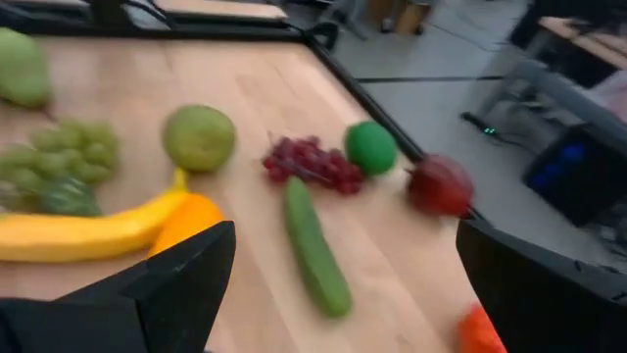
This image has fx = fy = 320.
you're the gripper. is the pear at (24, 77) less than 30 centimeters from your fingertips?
No.

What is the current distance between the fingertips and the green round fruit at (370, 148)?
That's about 32.2 centimeters.

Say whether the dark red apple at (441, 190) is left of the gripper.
No.

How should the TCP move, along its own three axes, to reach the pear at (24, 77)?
Move the gripper 33.0 centimeters to the left, 3.8 centimeters up and 26.4 centimeters forward.

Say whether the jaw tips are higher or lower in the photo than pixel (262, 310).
The jaw tips are higher in the photo.

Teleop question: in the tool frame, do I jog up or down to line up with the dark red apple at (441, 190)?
Go down.

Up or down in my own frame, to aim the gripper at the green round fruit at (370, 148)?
Move down.

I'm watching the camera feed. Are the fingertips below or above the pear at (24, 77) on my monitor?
The fingertips appear below the pear at (24, 77) in the frame.

